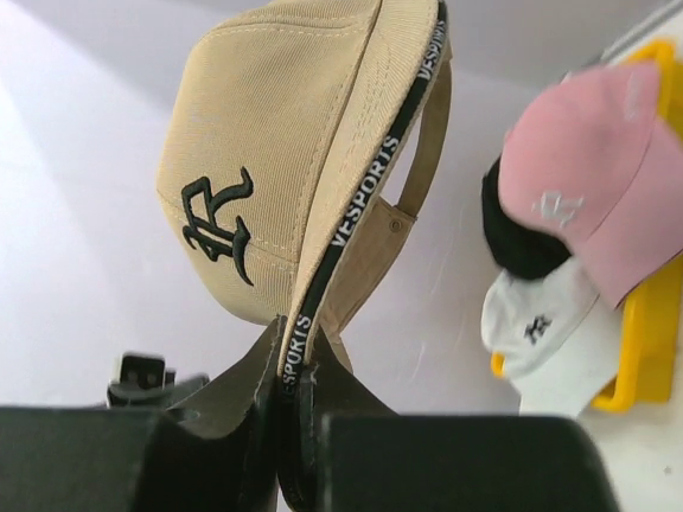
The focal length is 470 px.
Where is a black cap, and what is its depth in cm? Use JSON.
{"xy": [527, 253], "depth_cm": 55.9}
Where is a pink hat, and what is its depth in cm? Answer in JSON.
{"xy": [598, 173], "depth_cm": 44.4}
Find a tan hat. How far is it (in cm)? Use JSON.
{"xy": [304, 93], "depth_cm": 16.1}
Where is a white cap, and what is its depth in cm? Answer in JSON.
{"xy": [556, 333], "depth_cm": 51.3}
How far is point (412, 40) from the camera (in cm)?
11.3
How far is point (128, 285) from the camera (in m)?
0.677
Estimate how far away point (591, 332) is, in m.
0.480
